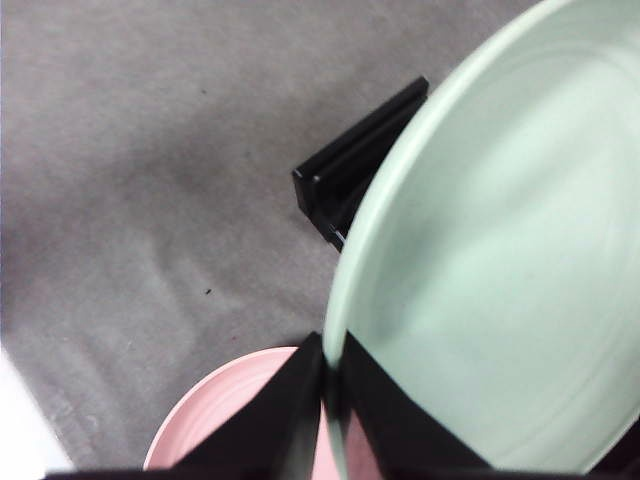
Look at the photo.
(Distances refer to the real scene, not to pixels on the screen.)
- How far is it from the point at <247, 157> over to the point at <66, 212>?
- 15.9cm
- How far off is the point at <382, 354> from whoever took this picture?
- 14.9cm
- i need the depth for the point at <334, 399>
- 10.6cm
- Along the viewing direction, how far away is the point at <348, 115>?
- 40.5cm
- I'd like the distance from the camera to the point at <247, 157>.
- 39.5cm
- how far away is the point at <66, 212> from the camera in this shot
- 38.3cm
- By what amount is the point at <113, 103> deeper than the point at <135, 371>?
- 5.6cm
